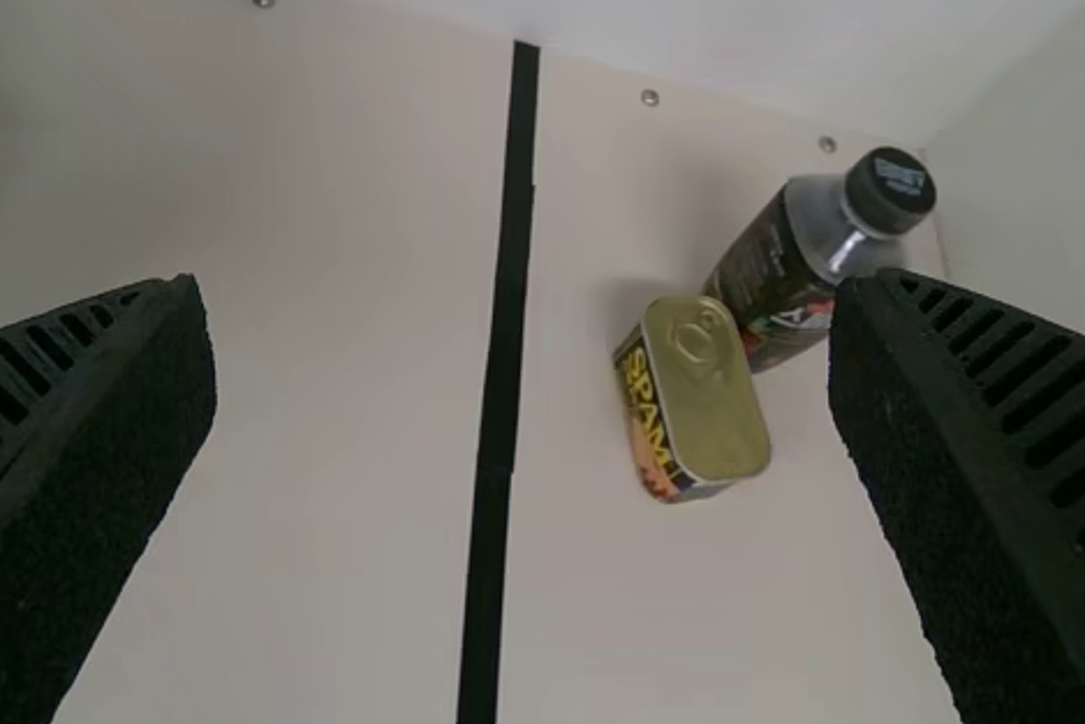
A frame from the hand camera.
Input: To grasp the can at x=695, y=424, what opening width is needed in m? Just the number.
Output: 0.066
Input: Measure the can at x=695, y=424 for me, longest side. (in m) Just the number.
Output: 0.103
Input: Where along the depth axis is the bottle at x=829, y=227, counting from the camera in m? Just the number.
Output: 0.434
Input: At what distance from the camera does the can at x=695, y=424 appear in m? Just the number.
Output: 0.452
Input: Quick check: width of the black cap at x=891, y=188 in m? Just the number.
Output: 0.038
Input: Compute the depth of the black cap at x=891, y=188 in camera coordinates. (in m) Just the number.
Output: 0.413
